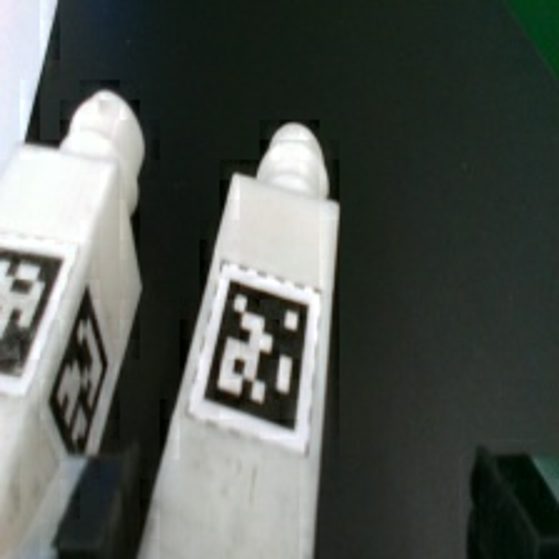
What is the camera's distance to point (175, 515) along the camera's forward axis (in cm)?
7.2

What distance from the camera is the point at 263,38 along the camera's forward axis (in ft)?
0.656

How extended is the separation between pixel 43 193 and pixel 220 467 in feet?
0.216

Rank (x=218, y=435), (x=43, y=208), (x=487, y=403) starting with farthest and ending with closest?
(x=487, y=403)
(x=43, y=208)
(x=218, y=435)

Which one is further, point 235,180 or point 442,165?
point 442,165

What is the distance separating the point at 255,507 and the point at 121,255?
0.064 meters

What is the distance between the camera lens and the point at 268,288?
0.310 feet

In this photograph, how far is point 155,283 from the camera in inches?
5.25

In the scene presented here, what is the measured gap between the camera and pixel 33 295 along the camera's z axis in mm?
90

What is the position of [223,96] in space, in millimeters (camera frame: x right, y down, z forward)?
(-27, -46, 179)

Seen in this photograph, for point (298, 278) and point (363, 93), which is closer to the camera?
point (298, 278)

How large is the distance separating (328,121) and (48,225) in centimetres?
11.4

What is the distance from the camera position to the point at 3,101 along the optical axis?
16.8cm

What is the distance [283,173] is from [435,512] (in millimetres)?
68

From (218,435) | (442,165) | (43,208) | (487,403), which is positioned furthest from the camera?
(442,165)

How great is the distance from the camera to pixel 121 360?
118mm

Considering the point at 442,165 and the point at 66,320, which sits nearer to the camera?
the point at 66,320

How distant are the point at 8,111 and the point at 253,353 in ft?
0.466

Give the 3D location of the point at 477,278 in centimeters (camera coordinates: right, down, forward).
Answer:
(7.0, 0.1, 14.2)

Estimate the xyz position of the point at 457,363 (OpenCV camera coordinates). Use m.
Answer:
(0.056, 0.016, 0.127)

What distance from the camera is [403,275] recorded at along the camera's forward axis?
5.53 inches

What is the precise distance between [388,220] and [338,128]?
0.120ft

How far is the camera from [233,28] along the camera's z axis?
0.665 feet
